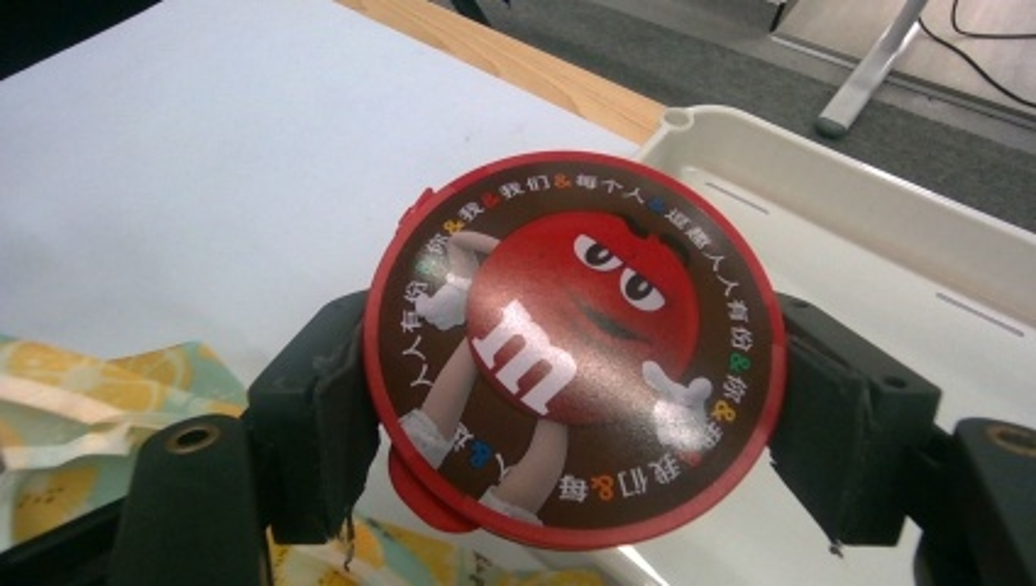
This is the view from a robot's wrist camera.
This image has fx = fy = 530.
Is the printed cartoon lid's width under 30 millimeters?

No

Along the viewing direction, how far away is the printed cartoon lid? Answer in a sentence.

From where the picture was taken, the printed cartoon lid is about 82 millimeters away.

